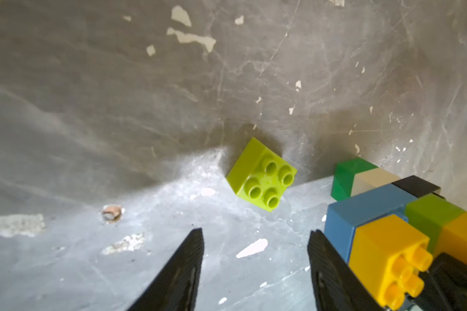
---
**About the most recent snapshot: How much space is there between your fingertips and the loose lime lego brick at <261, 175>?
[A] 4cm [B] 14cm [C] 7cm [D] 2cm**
A

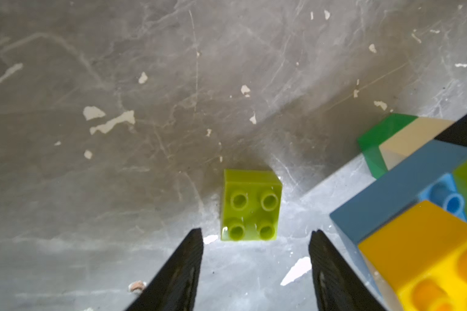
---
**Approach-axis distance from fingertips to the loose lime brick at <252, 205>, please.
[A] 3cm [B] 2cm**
B

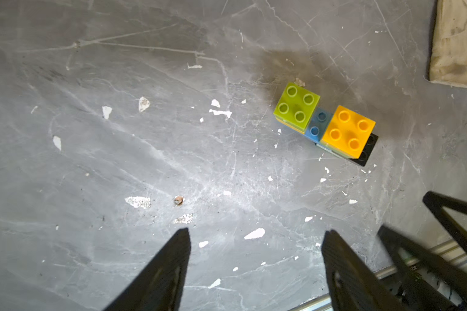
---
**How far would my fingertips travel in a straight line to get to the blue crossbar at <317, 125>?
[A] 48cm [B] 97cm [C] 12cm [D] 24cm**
C

